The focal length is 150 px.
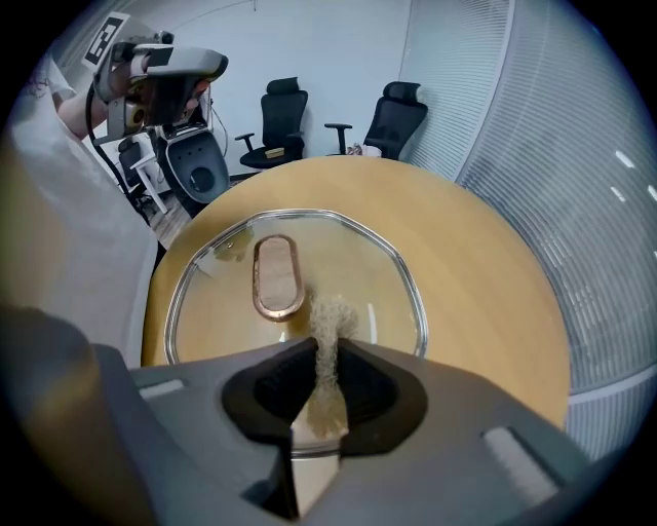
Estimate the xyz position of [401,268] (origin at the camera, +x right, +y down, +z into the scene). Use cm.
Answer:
(10.1, 0.8, 20.9)

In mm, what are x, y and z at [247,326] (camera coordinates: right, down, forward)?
(-91, 70, 152)

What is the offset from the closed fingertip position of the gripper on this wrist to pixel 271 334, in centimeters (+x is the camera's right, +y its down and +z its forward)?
(-5.6, 2.3, 4.4)

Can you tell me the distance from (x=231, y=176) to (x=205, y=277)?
7.592ft

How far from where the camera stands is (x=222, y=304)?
0.162 metres

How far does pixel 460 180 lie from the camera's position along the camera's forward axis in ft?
2.134

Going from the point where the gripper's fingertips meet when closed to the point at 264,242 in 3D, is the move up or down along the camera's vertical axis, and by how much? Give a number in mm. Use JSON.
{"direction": "up", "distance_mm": 70}

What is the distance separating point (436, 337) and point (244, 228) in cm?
31.8

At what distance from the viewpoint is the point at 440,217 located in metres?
0.308

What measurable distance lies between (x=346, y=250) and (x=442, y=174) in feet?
3.418

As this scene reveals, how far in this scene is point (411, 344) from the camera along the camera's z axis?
0.152 m

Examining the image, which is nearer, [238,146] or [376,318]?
[376,318]

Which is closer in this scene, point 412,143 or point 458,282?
point 458,282

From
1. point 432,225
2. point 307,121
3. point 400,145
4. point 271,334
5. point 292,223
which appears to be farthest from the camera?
point 307,121

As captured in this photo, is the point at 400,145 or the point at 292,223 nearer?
the point at 292,223

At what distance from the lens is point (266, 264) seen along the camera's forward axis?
11.5 cm

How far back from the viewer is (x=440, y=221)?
11.72 inches

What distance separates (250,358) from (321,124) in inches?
83.42

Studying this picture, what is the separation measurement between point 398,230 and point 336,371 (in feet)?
0.800

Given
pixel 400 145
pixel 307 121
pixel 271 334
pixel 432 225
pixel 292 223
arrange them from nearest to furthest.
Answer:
1. pixel 271 334
2. pixel 292 223
3. pixel 432 225
4. pixel 400 145
5. pixel 307 121

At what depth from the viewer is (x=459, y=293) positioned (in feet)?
0.645

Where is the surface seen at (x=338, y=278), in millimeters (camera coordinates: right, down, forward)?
(9, 20, 194)

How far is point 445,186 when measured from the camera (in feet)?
1.415

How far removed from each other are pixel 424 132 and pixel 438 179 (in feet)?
2.674

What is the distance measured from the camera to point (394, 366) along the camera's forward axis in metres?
0.064

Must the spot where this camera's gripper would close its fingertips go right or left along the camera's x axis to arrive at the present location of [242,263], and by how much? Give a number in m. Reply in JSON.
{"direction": "left", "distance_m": 0.114}

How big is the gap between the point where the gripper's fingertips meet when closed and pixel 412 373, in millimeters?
66
